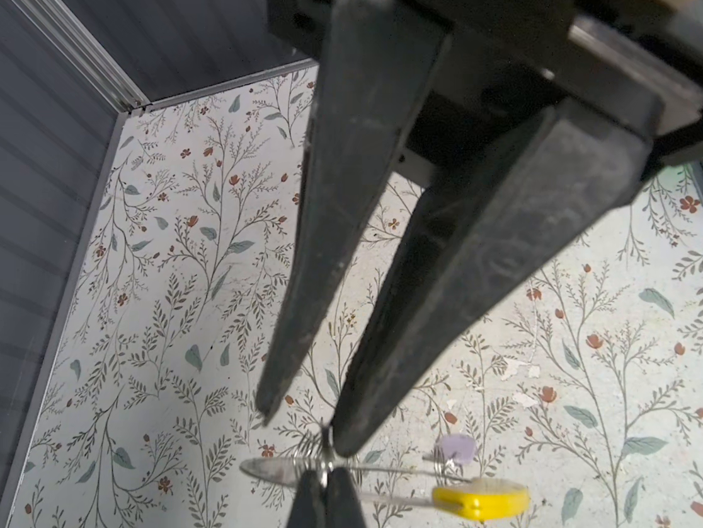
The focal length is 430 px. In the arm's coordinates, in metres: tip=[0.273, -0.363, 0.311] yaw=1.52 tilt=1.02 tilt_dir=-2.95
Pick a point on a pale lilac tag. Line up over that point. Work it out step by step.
Pale lilac tag: pixel (458, 450)
Going straight down, the gripper lands at: (453, 502)
Offset right in the image ≈ 0.009 m
Offset up in the image ≈ 0.036 m
Image right, in the arm's axes = (cos(yaw), sin(yaw)) = (cos(1.52), sin(1.52)) = (0.051, 0.999)
Image up, in the arm's axes = (-sin(yaw), cos(yaw)) = (-0.999, 0.051)
Move = offset right × image right + offset up × image up = 0.009 × (0.051, 0.999) + 0.036 × (-0.999, 0.051) = (-0.036, 0.011) m
Goal = tip + move = (0.273, -0.363) + (-0.036, 0.011) = (0.237, -0.352) m
Length of the move = √((-0.036)² + 0.011²) = 0.038 m
Lined up to begin with (within 0.02 m)? 0.038 ≥ 0.02, so no
